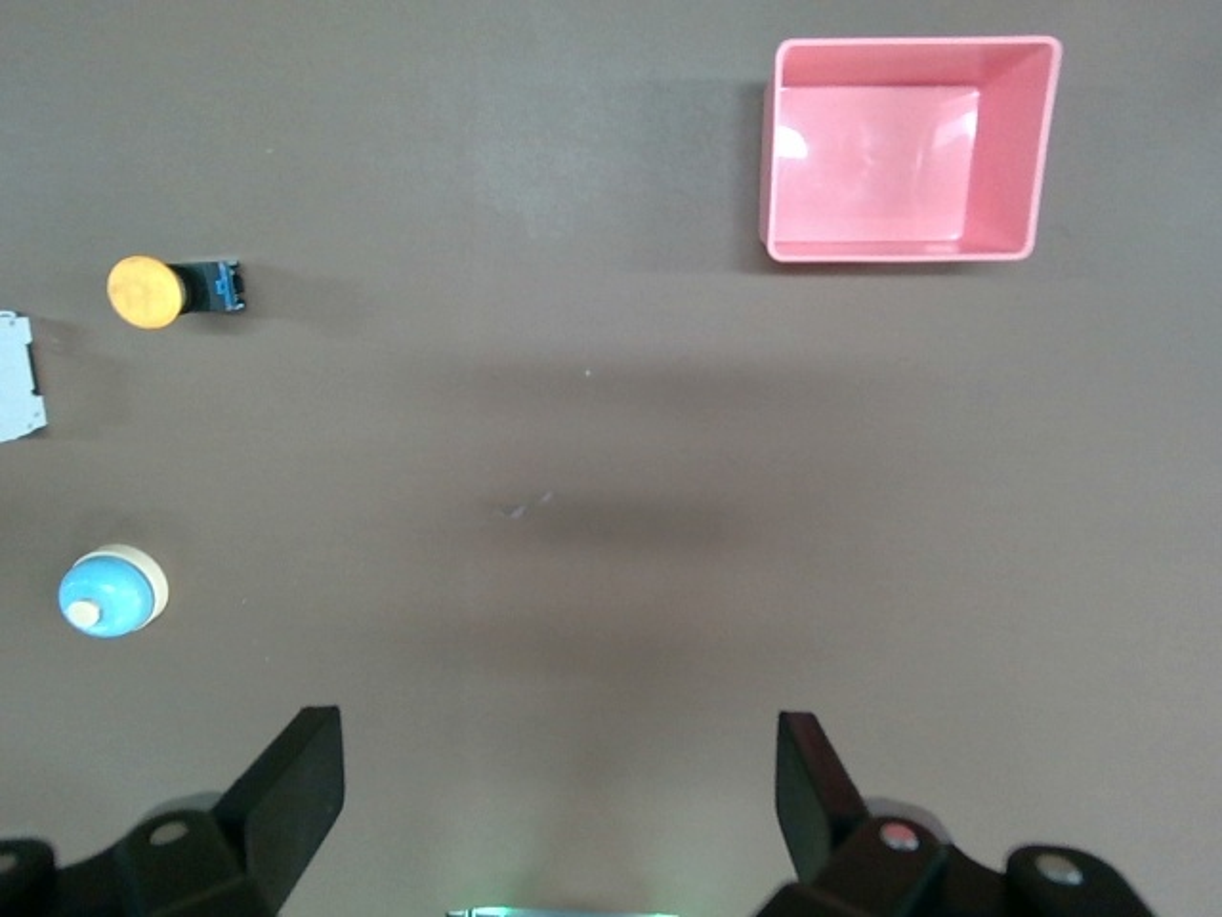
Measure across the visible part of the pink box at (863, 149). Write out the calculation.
Actual size ≈ 14.7 cm
Opposite edges: (764, 149), (1045, 149)
Apparent size = 1045 - 764 = 281 px
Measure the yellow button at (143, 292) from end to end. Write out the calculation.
Actual size ≈ 3.9 cm
Opposite edges: (121, 316), (169, 267)
Apparent size = √((169 - 121)² + (316 - 267)²) = 69 px
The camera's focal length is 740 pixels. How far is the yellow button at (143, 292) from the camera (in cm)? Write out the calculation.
Depth = focal length · actual size / apparent size = 740 · 3.9 / 69 = 41.8 cm
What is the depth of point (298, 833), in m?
0.129
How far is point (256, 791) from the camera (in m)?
0.117
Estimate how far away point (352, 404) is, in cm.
49.6
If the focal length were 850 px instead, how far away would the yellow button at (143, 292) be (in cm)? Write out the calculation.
Depth = focal length · actual size / apparent size = 850 · 3.9 / 69 = 48.0 cm
